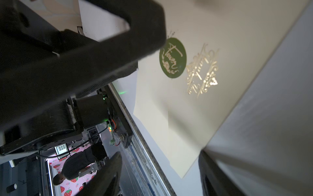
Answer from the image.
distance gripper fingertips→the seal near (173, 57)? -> 82 millimetres
